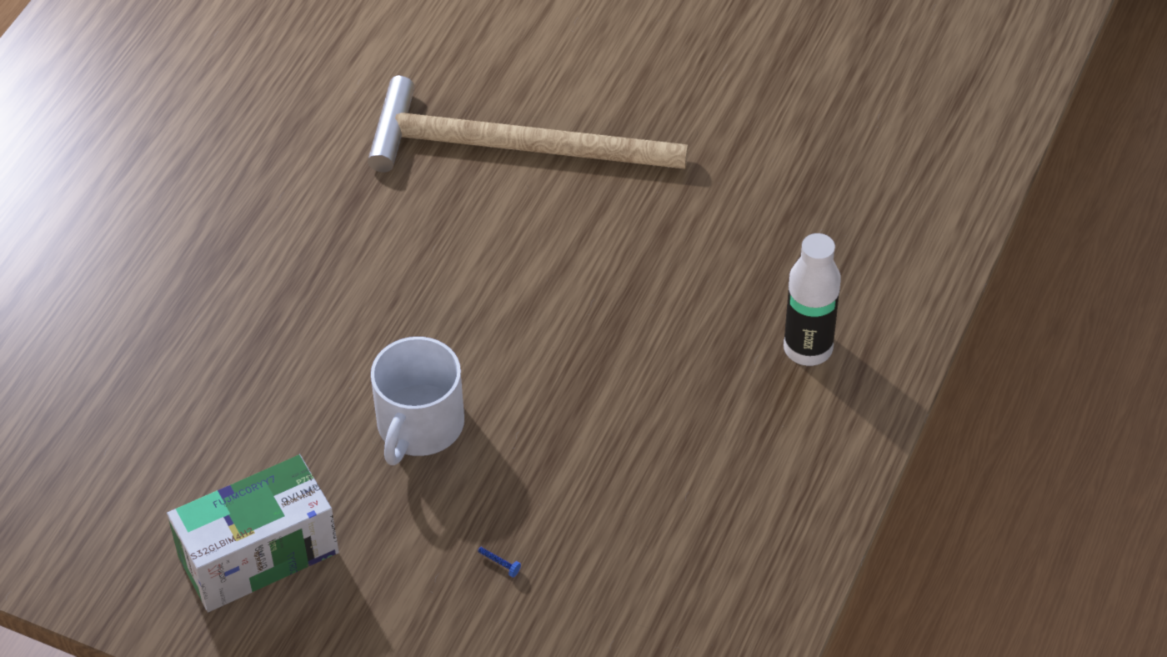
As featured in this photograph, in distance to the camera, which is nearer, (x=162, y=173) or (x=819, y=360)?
(x=819, y=360)

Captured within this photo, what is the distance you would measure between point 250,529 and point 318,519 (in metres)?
0.060

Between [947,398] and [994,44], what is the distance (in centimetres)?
75.2

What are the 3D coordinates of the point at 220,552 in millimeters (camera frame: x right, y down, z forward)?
(-317, 195, 2188)

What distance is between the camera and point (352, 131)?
8.493 ft

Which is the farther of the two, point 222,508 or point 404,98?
point 404,98

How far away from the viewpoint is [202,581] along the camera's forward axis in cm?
219.6

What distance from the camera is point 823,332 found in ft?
7.743

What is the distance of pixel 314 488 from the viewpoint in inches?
87.72

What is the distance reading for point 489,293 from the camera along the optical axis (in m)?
2.456

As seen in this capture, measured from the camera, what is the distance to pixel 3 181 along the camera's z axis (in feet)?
8.372

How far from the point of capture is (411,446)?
2.327 metres

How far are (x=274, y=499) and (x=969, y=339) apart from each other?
138.7 centimetres

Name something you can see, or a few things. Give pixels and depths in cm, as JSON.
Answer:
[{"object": "bottle", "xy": [812, 303], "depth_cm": 232.2}, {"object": "mug", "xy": [417, 398], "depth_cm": 237.4}]

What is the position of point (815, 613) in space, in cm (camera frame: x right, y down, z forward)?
(20.6, 25.3, 223.0)

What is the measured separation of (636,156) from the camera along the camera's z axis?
2.539 metres

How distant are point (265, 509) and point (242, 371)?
0.226 metres

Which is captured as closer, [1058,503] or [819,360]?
[819,360]
